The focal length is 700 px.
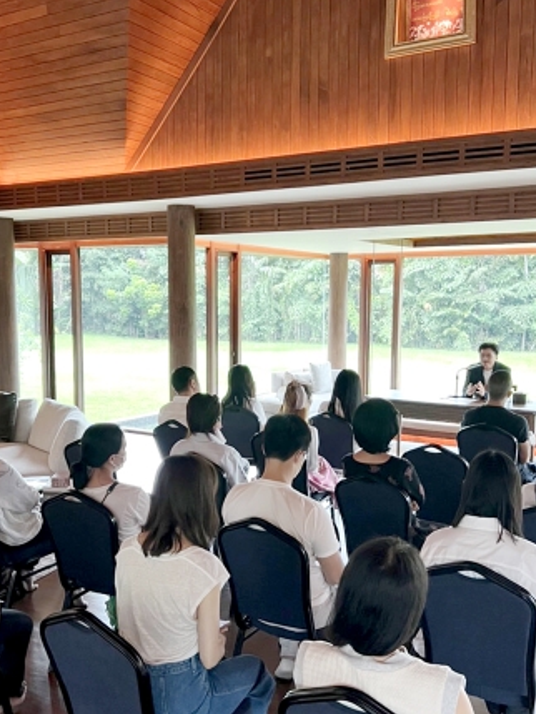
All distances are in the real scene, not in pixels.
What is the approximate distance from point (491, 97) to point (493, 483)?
4080 millimetres

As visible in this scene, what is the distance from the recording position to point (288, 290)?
35.4ft

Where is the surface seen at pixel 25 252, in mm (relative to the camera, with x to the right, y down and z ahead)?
(-3539, -1526, 10234)

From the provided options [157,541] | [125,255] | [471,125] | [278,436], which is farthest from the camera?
[125,255]

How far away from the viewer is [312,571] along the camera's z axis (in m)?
2.70

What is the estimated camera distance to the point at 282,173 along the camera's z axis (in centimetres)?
623

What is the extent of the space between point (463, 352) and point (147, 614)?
28.7 ft

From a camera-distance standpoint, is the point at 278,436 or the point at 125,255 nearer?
the point at 278,436

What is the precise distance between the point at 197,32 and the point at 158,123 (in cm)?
94

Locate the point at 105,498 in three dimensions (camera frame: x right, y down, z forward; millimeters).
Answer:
(-696, 607, 2957)

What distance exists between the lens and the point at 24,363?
10106mm

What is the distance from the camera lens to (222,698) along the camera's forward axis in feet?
6.55

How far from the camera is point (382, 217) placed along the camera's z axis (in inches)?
265

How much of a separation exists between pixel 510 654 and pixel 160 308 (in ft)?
25.2

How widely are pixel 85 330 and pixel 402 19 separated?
240 inches

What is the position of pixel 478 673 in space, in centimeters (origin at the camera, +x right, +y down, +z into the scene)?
(68, 101, 219)

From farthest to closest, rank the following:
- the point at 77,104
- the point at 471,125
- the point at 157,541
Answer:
the point at 77,104 → the point at 471,125 → the point at 157,541

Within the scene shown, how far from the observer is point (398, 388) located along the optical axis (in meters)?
10.3

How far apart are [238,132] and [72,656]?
18.5ft

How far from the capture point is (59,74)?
6457 millimetres

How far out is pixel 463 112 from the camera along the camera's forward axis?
5.46m

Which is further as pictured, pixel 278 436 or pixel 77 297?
pixel 77 297

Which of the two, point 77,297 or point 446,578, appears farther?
point 77,297
